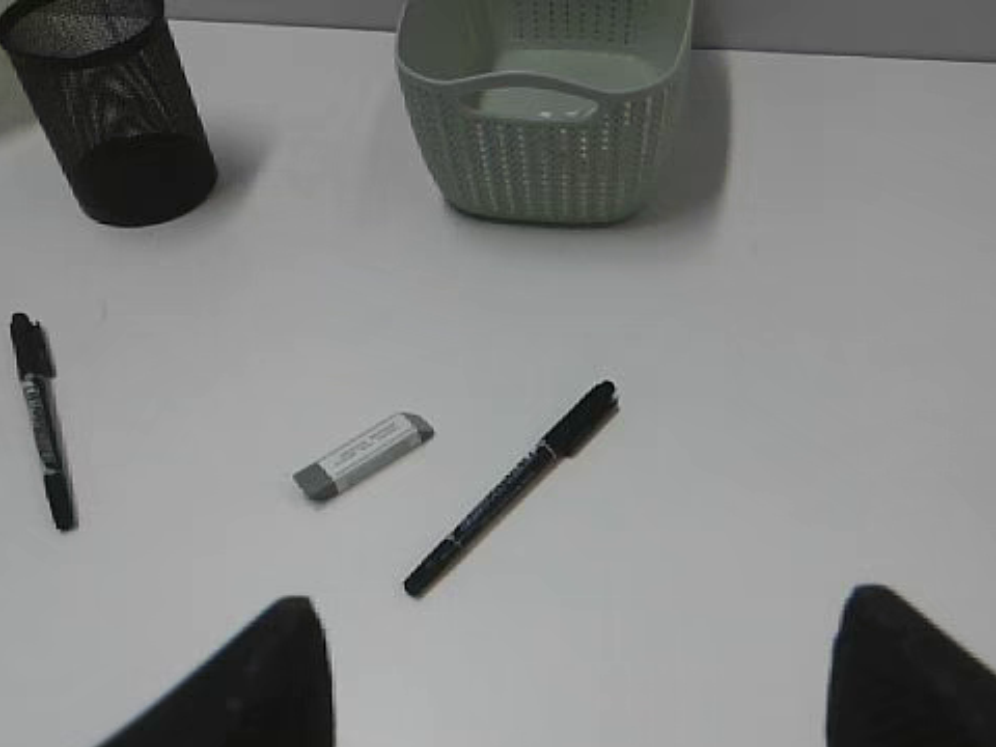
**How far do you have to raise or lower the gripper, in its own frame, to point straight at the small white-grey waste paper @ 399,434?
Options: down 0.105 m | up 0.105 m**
down 0.105 m

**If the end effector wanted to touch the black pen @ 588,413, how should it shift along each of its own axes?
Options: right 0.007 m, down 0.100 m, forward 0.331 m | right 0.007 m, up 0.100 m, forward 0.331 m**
right 0.007 m, down 0.100 m, forward 0.331 m

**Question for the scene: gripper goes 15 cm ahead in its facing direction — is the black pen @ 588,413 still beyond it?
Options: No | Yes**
Yes

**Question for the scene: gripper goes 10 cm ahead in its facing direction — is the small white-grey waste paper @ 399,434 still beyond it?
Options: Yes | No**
Yes

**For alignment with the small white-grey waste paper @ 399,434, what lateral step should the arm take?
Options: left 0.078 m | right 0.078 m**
left 0.078 m

